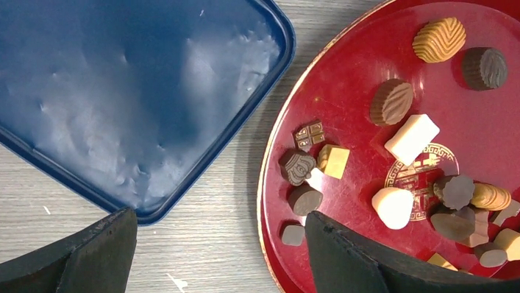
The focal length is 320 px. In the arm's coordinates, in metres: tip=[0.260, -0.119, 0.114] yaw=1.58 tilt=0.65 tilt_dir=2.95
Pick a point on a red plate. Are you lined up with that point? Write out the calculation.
Red plate: pixel (485, 140)
Where the gripper would land if it went straight down: (202, 172)
Error right in the picture ≈ 0.244 m
Error up in the picture ≈ 0.021 m
Picture right, in the arm's axes = (cos(yaw), sin(yaw)) = (cos(1.58), sin(1.58)) = (-0.009, 1.000)
Picture up, in the arm's axes = (-sin(yaw), cos(yaw)) = (-1.000, -0.009)
Move = error right × picture right + error up × picture up = 0.244 × (-0.009, 1.000) + 0.021 × (-1.000, -0.009) = (-0.023, 0.244) m
New position = tip + move = (0.260, -0.119) + (-0.023, 0.244) = (0.237, 0.125) m
Distance to move = √((-0.023)² + 0.244²) = 0.245 m
Lined up (within 0.02 m)? 0.245 ≥ 0.02, so no
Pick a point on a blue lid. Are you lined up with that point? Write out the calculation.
Blue lid: pixel (115, 87)
Where the gripper would land if it went straight down: (202, 172)
Error right in the picture ≈ -0.058 m
Error up in the picture ≈ 0.062 m
Picture right, in the arm's axes = (cos(yaw), sin(yaw)) = (cos(1.58), sin(1.58)) = (-0.009, 1.000)
Picture up, in the arm's axes = (-sin(yaw), cos(yaw)) = (-1.000, -0.009)
Move = error right × picture right + error up × picture up = -0.058 × (-0.009, 1.000) + 0.062 × (-1.000, -0.009) = (-0.061, -0.059) m
New position = tip + move = (0.260, -0.119) + (-0.061, -0.059) = (0.199, -0.178) m
Distance to move = √((-0.061)² + (-0.059)²) = 0.085 m
Lined up (within 0.02 m)? 0.085 ≥ 0.02, so no
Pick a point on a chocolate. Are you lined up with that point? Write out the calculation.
Chocolate: pixel (483, 65)
Where the gripper would land if it went straight down: (202, 172)
Error right in the picture ≈ 0.211 m
Error up in the picture ≈ 0.079 m
Picture right, in the arm's axes = (cos(yaw), sin(yaw)) = (cos(1.58), sin(1.58)) = (-0.009, 1.000)
Picture up, in the arm's axes = (-sin(yaw), cos(yaw)) = (-1.000, -0.009)
Move = error right × picture right + error up × picture up = 0.211 × (-0.009, 1.000) + 0.079 × (-1.000, -0.009) = (-0.081, 0.210) m
New position = tip + move = (0.260, -0.119) + (-0.081, 0.210) = (0.179, 0.091) m
Distance to move = √((-0.081)² + 0.210²) = 0.225 m
Lined up (within 0.02 m)? 0.225 ≥ 0.02, so no
